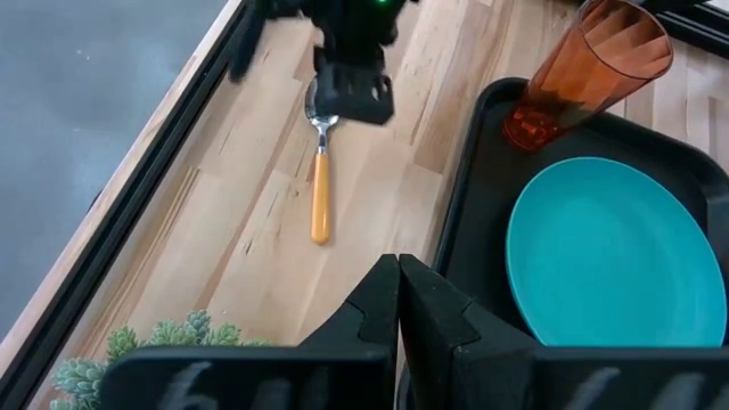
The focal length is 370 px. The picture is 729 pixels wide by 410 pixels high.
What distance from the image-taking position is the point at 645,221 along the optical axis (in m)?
0.439

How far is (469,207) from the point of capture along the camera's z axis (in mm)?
417

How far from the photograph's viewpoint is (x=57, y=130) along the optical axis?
47.33 inches

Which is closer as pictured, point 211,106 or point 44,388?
point 44,388

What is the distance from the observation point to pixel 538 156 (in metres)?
0.456

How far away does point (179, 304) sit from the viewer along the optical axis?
13.26 inches

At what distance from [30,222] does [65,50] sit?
634 mm

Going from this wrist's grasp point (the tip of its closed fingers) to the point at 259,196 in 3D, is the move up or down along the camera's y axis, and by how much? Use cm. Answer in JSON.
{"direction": "up", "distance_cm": 3.1}

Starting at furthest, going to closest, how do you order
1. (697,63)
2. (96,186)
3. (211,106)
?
(96,186)
(697,63)
(211,106)

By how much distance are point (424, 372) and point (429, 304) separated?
16 mm

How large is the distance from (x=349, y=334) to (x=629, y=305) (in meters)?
0.462

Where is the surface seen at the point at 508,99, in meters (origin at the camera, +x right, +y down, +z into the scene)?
(0.182, -0.139, 0.472)

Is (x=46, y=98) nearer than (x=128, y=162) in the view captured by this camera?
No

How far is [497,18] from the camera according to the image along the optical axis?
20.63 inches

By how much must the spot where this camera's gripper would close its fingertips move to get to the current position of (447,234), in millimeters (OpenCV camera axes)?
(73, 8, 275)

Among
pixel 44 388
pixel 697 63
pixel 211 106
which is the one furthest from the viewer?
pixel 697 63

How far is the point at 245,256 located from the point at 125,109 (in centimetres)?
121.3

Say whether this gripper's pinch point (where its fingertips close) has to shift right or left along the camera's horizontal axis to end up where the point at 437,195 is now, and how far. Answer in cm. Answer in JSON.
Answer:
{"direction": "right", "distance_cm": 7.0}

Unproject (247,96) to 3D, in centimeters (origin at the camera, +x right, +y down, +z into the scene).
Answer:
(-13.5, -12.6, 41.6)

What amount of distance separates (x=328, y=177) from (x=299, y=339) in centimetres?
16.9

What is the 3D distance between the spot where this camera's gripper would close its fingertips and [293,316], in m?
0.268

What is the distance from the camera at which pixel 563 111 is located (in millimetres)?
376

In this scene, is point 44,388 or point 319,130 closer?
point 44,388

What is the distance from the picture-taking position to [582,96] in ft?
1.135

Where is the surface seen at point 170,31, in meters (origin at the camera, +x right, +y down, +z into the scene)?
(-0.746, -0.672, 1.388)

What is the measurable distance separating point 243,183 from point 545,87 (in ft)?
1.065

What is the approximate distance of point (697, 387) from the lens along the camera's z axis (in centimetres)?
3.7
